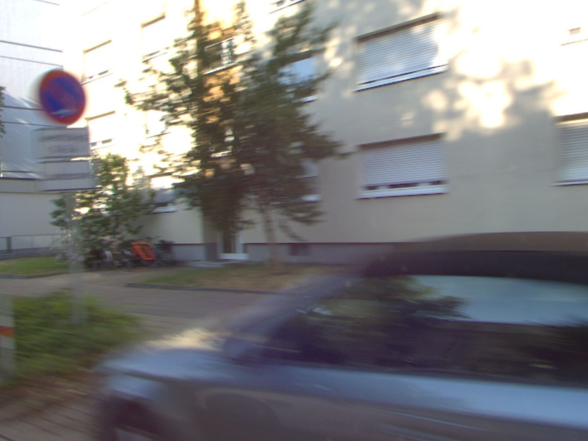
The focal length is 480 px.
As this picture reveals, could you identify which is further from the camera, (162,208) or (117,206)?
(162,208)

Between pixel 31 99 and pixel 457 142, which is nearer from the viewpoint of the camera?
pixel 31 99

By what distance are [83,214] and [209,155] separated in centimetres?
792

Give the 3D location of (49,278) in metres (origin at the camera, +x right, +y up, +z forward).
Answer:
(-7.13, -1.67, 14.64)

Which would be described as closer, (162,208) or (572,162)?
(572,162)

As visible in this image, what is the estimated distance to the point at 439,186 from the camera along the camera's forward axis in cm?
1156

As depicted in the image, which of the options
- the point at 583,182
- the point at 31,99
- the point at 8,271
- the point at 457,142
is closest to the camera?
the point at 31,99

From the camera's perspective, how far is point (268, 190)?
10.9 m

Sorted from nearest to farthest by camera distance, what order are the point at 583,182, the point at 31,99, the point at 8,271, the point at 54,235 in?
the point at 31,99 → the point at 583,182 → the point at 8,271 → the point at 54,235

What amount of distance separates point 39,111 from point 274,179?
421 cm

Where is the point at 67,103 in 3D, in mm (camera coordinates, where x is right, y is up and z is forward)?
(-2415, 1205, 5431)

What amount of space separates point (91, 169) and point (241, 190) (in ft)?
19.7

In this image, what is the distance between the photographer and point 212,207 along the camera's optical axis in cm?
1116

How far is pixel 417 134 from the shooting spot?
11661 millimetres

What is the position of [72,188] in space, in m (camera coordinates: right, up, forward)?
(-2.39, 0.33, 5.44)

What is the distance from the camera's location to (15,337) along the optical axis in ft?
17.8

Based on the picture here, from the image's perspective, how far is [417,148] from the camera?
11901 mm

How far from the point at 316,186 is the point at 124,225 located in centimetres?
819

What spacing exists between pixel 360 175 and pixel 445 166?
2.48 metres

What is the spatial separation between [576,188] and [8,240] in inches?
1206

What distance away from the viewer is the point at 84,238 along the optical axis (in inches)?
663

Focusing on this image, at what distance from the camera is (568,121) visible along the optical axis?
968 centimetres

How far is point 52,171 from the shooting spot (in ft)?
17.8
